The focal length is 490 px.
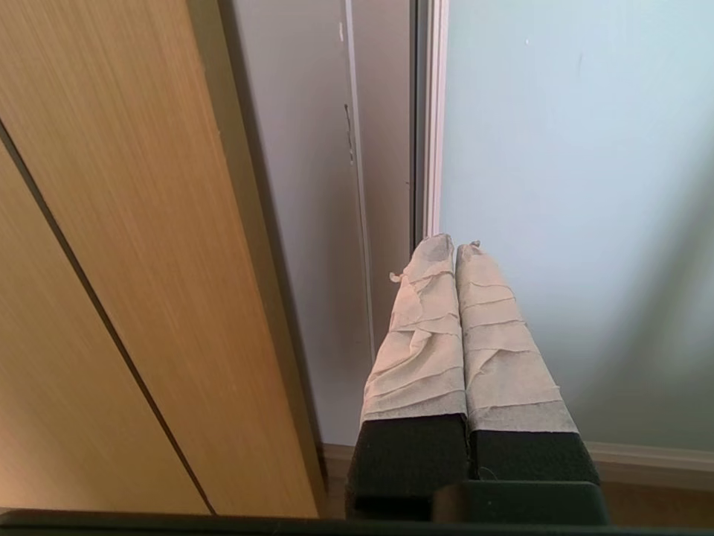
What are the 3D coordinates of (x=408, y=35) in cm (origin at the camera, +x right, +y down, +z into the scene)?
(4.3, -19.2, 40.5)

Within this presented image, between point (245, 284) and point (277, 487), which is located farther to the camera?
point (277, 487)

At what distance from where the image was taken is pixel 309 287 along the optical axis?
58.5 cm

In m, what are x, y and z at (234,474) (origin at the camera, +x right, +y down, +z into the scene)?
(-0.166, 0.283, 0.682)

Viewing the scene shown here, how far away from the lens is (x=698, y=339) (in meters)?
0.553

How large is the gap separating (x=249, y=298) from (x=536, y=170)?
0.301m

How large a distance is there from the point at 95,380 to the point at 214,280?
227mm

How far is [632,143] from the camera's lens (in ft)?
1.402

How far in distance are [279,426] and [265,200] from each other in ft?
0.875

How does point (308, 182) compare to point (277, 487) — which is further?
point (277, 487)

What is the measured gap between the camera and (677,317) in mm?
539

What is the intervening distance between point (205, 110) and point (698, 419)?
73.6 cm

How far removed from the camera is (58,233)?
1.579 feet

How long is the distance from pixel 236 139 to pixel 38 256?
24.9cm

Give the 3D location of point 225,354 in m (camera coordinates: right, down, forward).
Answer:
(-0.137, 0.092, 0.531)

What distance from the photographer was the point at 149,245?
0.464 meters

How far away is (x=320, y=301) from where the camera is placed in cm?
59.3

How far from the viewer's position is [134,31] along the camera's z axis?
1.119ft

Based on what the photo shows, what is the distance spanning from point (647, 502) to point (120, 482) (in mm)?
780

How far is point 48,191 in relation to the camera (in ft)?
1.487
